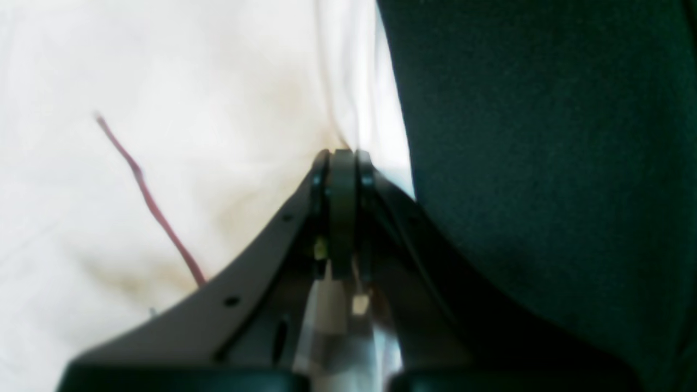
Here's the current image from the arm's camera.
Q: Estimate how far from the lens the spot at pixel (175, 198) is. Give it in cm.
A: 12.7 centimetres.
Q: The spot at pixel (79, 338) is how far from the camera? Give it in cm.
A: 13.7 centimetres.
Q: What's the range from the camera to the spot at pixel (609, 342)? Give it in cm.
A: 12.9 centimetres.
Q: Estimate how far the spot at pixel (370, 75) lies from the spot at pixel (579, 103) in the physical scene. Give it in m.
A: 0.080 metres.
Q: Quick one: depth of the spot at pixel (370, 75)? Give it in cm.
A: 10.8 centimetres.
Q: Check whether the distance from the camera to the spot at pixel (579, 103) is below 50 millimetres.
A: No.
